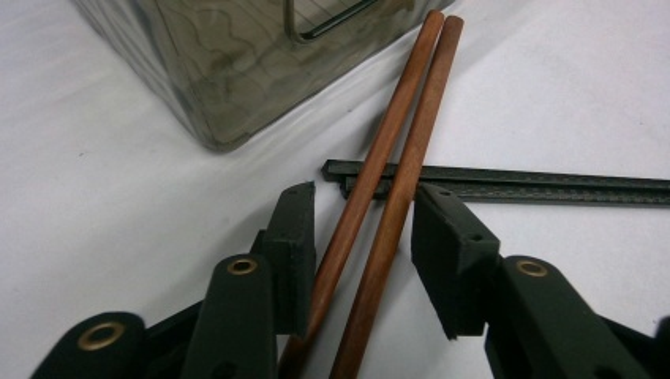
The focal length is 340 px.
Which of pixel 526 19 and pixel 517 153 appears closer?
pixel 517 153

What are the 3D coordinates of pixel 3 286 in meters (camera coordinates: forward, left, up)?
(0.100, 0.097, -0.029)

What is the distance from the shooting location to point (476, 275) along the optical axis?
0.070 meters

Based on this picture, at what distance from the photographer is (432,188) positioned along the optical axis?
0.093 metres

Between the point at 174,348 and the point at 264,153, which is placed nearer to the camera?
the point at 174,348

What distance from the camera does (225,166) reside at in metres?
0.123

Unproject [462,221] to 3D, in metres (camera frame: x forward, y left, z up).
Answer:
(0.076, -0.028, -0.007)

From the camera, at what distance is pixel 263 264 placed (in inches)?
2.69

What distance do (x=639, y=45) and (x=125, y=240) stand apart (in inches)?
9.55

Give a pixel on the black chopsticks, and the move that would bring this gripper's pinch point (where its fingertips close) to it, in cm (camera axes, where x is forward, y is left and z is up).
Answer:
(504, 183), offset (1.2, -5.3, 0.9)

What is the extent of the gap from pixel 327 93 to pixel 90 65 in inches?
3.76

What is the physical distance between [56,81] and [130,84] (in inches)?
1.08

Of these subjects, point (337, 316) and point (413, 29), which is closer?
point (337, 316)

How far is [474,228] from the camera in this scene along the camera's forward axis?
7.3 centimetres

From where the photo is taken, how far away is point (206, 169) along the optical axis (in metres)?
0.121

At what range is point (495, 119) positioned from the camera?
0.466 ft

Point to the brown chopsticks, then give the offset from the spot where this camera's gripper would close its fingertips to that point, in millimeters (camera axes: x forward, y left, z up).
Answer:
(411, 160), offset (-12, -13, 16)

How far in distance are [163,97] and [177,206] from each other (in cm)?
4.0

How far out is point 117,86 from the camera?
0.436 ft
